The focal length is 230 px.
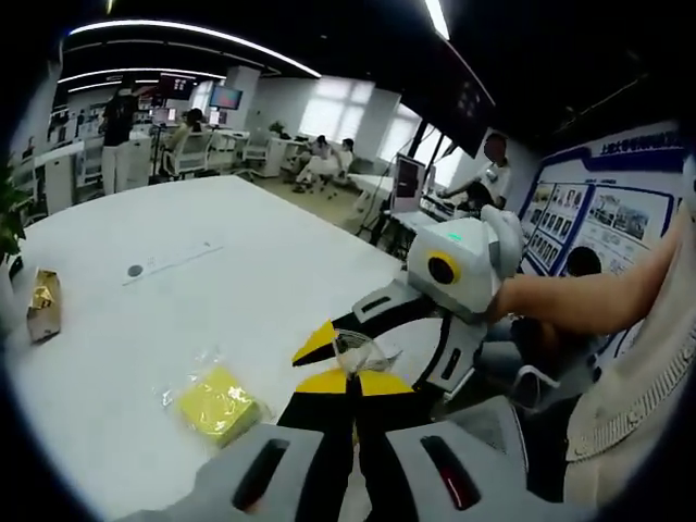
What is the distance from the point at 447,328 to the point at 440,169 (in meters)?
4.74

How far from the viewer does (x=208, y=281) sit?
41.2cm

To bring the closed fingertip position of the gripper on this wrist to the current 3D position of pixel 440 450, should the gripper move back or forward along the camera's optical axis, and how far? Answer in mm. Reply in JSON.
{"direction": "back", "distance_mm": 81}

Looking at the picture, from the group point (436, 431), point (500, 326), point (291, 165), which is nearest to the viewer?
point (436, 431)

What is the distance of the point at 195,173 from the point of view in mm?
2294

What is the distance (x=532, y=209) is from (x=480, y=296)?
4.14 m

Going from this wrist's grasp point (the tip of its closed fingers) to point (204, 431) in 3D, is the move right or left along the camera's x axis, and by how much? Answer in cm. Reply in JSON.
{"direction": "left", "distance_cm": 16.1}

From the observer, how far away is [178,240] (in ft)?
1.55

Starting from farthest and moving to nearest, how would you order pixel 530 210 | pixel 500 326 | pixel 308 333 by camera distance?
pixel 530 210
pixel 500 326
pixel 308 333

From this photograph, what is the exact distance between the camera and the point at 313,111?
466.0cm

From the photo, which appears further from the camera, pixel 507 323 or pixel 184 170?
pixel 184 170

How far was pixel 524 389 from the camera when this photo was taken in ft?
2.28

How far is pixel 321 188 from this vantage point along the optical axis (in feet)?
13.43

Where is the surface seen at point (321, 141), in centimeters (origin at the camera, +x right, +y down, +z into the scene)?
(-61.4, -237.4, 411.2)

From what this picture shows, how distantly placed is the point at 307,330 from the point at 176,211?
599mm

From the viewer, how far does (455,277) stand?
5.70 inches

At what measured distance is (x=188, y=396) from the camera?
18.7cm

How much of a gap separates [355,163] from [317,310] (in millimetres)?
4574

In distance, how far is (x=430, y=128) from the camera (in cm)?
401.7

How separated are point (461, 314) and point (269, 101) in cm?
685.0

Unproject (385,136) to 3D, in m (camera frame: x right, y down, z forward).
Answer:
(0.713, -2.684, 4.395)

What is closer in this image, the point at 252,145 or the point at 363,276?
the point at 363,276

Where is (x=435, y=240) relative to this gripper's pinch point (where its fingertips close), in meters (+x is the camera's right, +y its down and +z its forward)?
(0.058, -0.064, 0.023)

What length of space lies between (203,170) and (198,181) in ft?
6.71

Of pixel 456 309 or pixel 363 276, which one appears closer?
pixel 456 309

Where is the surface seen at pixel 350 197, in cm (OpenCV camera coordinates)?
(-3.1, -126.8, 443.5)

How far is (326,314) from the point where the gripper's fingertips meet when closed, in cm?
34.7
